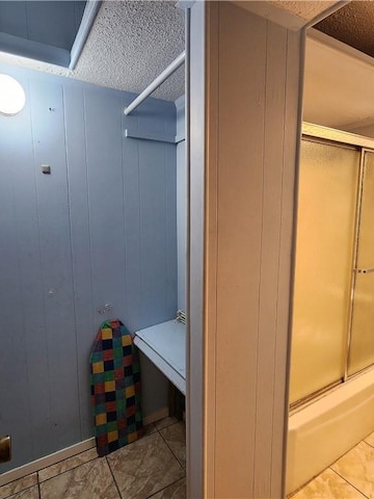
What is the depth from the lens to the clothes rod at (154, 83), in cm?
121.7
